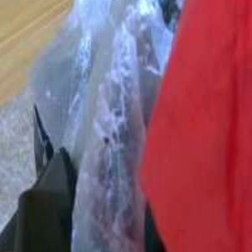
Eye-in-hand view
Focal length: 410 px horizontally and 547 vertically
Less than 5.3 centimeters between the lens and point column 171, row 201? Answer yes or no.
no
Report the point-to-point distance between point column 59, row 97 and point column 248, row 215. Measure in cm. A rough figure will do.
10 centimeters
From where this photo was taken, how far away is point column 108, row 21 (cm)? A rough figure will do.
14 centimeters
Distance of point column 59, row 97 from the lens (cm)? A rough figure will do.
17 centimeters
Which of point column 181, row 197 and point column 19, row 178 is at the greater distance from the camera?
point column 19, row 178
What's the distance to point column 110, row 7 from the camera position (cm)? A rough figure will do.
15 centimeters
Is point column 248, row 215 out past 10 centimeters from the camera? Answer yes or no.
no
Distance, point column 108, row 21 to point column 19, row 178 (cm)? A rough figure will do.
40 centimeters
